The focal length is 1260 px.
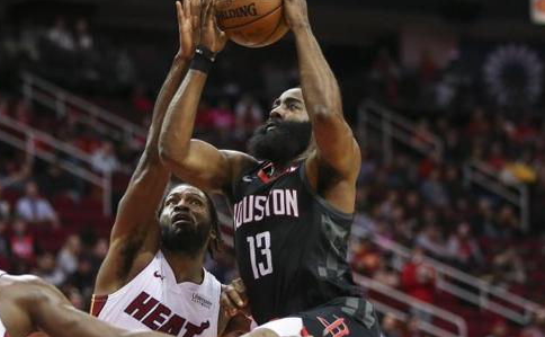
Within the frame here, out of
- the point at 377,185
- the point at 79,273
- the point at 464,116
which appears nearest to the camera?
the point at 79,273

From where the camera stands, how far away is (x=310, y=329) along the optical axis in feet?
16.6

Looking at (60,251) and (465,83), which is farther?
(465,83)

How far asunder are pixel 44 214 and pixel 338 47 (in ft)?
46.8

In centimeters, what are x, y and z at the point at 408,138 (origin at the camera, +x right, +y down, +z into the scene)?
(250, -56, 2334)

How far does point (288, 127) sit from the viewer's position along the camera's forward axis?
5.64 m

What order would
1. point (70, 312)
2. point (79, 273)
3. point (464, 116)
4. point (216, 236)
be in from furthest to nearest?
point (464, 116), point (79, 273), point (216, 236), point (70, 312)

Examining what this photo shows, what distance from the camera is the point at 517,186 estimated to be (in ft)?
71.2

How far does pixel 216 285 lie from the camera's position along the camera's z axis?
6281 millimetres

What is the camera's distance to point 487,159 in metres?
22.2

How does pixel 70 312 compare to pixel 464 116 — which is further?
pixel 464 116

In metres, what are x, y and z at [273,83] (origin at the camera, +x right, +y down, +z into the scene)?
(0.01, -1.56, 23.23)

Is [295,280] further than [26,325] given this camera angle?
Yes

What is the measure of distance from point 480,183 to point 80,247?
1037 centimetres

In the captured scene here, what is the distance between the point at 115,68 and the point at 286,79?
367 cm

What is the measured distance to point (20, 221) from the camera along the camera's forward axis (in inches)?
513

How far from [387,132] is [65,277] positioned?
10925mm

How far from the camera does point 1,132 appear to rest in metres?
16.7

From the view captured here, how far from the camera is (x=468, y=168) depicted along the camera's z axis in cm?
2180

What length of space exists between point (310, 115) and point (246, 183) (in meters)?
0.51

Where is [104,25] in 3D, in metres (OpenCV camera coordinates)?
(-3.35, -2.84, 25.01)

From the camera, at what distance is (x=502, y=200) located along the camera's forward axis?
2207 cm

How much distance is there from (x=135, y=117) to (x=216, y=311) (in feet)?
45.3
